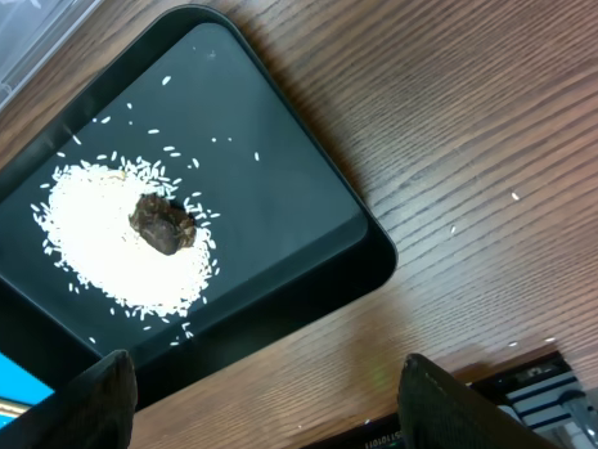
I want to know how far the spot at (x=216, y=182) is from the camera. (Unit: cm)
26.2 centimeters
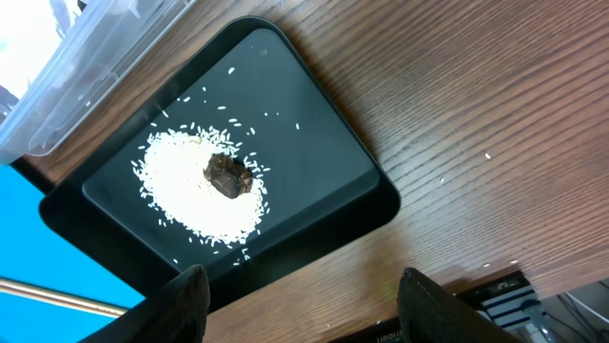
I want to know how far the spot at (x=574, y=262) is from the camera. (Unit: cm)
31.3 centimeters
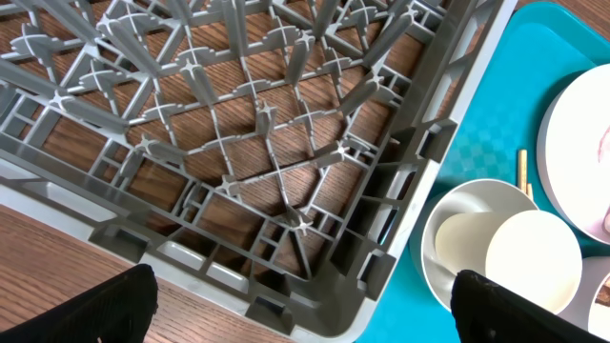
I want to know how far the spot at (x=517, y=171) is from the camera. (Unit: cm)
31.6 centimeters
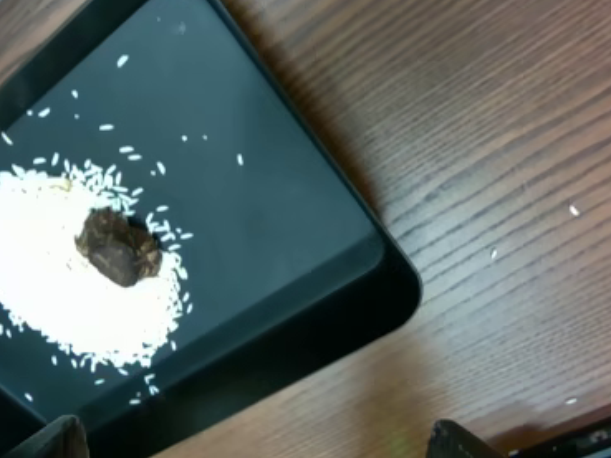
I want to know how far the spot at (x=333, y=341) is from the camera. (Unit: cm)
27.5 centimeters
